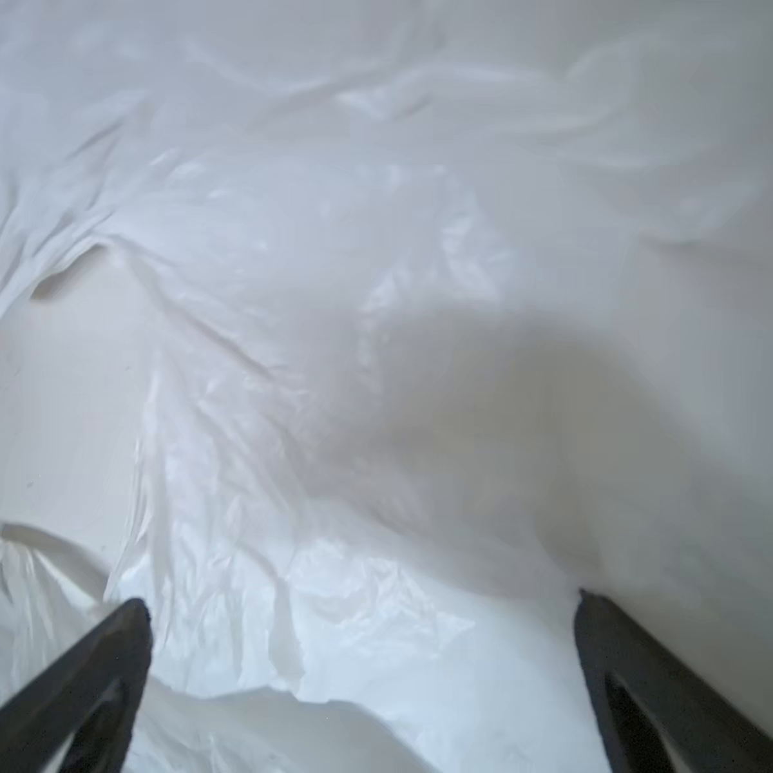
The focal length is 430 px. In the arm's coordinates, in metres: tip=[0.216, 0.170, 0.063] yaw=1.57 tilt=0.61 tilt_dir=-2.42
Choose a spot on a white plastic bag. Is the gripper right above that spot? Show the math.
White plastic bag: at (550, 261)
Going straight down, the gripper lands at: (434, 528)
Error right in the picture ~ 0.037 m
Error up in the picture ~ 0.081 m
Picture right, in the arm's axes = (cos(yaw), sin(yaw)) = (cos(1.57), sin(1.57)) = (0.001, 1.000)
Picture up, in the arm's axes = (-sin(yaw), cos(yaw)) = (-1.000, 0.001)
Move = error right * picture right + error up * picture up = 0.037 * (0.001, 1.000) + 0.081 * (-1.000, 0.001) = (-0.081, 0.037) m
Target = tip + move = (0.216, 0.170) + (-0.081, 0.037) = (0.135, 0.207) m
Length of the move = sqrt((-0.081)**2 + 0.037**2) = 0.089 m
Lined up (within 0.02 m)? 0.089 >= 0.02, so no
